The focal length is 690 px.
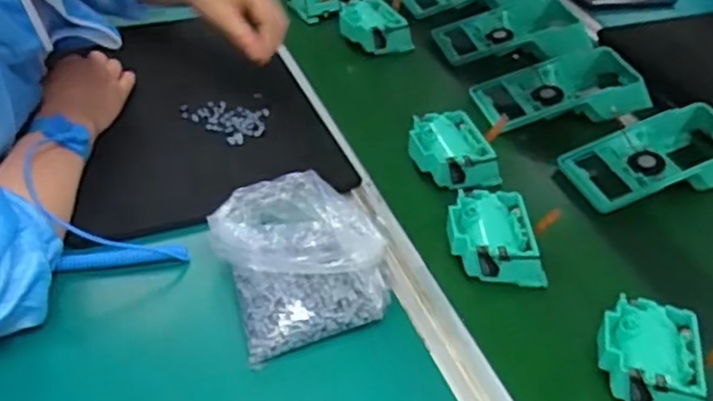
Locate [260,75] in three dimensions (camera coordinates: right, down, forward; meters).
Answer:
(-0.104, -0.136, 0.750)

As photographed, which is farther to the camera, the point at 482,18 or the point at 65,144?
the point at 482,18

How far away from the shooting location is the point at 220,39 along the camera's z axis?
2.708 ft

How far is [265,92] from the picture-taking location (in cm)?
72.9

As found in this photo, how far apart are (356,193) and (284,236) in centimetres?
14.1

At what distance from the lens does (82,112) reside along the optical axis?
1.954ft

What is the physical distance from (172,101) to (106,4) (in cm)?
15.5

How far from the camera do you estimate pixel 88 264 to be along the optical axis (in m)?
0.529

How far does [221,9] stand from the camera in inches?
26.24

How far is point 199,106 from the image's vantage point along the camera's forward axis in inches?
27.20

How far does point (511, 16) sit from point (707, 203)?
369 mm

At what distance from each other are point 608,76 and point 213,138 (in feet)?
1.555

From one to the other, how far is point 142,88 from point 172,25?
178 millimetres

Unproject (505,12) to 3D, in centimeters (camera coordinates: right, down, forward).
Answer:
(19.7, -24.8, 91.1)

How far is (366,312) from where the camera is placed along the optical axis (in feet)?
1.644

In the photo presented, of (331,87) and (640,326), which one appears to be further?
(331,87)

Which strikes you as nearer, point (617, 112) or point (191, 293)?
point (191, 293)

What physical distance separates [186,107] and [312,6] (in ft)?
0.981

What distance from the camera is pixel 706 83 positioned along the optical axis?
84.3cm

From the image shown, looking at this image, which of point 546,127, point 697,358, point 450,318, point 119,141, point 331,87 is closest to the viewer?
point 697,358

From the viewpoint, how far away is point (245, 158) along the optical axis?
0.657 meters

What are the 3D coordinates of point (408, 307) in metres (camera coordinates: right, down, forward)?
(0.040, 0.081, 0.524)

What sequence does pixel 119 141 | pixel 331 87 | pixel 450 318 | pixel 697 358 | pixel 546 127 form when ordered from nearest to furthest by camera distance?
pixel 697 358
pixel 450 318
pixel 119 141
pixel 546 127
pixel 331 87
